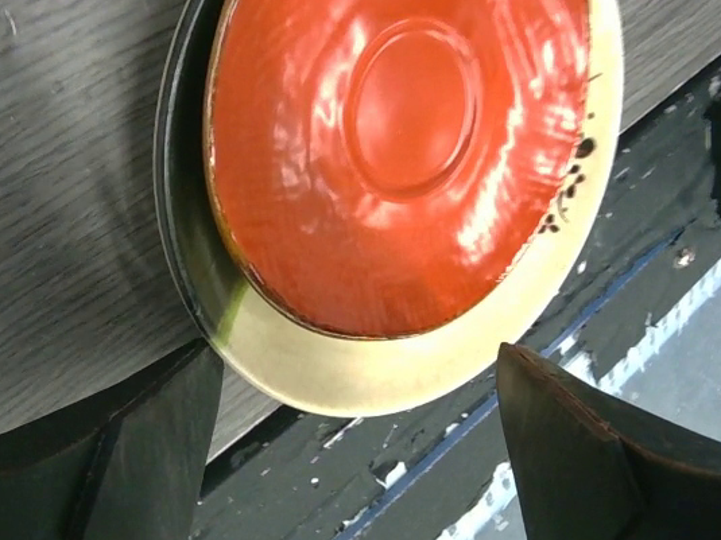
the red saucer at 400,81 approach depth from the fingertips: 1.8 in
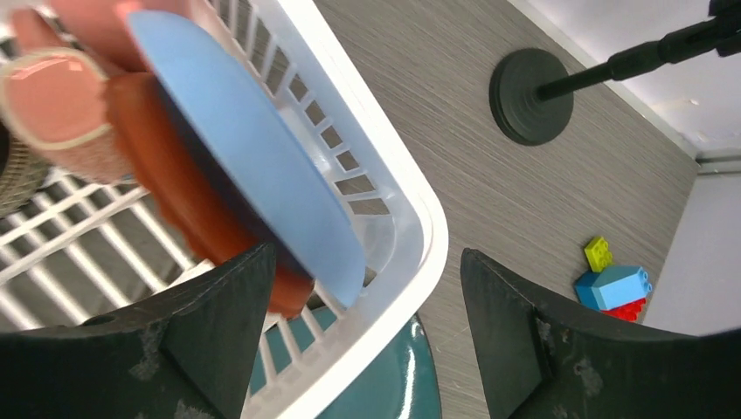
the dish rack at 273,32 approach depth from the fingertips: 5.7 in
